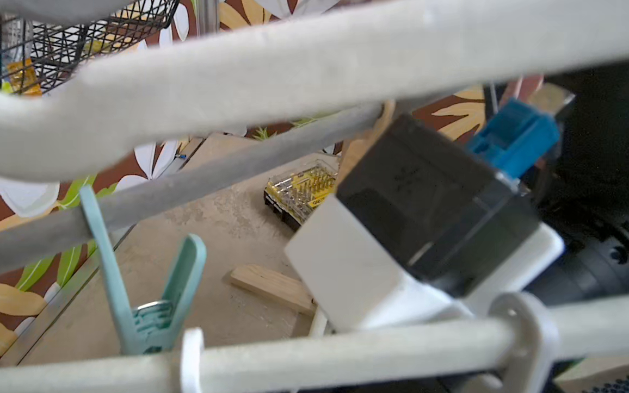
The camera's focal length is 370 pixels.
how far apart the surface at (x=219, y=91) and the surface at (x=435, y=280)
Give it in centimetres. Answer: 5.8 cm.
how far apart the surface at (x=364, y=243) and the surface at (x=491, y=253)
Give it in centimetres. Answer: 2.6 cm.
how far apart the surface at (x=269, y=247) and the surface at (x=612, y=168)
Give it in centimetres. Answer: 38.2 cm.
The surface at (x=435, y=280) nearer to the lens than the surface at (x=219, y=91)? Answer: No.
Estimate the camera's range to the surface at (x=491, y=253). Give it in centimetres. Answer: 8.9 cm.
What's the z-distance of the surface at (x=364, y=243) from the camera? Give it in centimetres. Answer: 8.7 cm.
Tell me the distance from the viewpoint to the surface at (x=612, y=168). Give it in centimetres. Answer: 14.9 cm.
